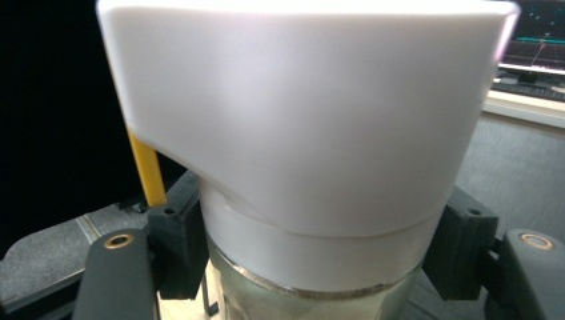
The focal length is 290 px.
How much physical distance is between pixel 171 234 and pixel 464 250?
79 millimetres

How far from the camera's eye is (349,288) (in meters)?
0.069

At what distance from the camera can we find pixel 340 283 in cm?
6.8

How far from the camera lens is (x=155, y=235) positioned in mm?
77

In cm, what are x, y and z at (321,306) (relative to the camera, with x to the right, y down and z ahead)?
(1.0, 3.6, 7.1)

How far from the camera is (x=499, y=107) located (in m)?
1.304

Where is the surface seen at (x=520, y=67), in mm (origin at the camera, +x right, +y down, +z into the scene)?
(1284, -499, 1550)

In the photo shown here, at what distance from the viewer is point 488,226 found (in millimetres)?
76

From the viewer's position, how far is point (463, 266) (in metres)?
0.081

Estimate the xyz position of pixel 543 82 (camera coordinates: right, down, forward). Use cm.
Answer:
(136.0, -40.7, 150.2)

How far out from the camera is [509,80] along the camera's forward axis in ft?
5.178

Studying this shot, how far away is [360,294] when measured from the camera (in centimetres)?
7.1

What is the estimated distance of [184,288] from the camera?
0.083 meters
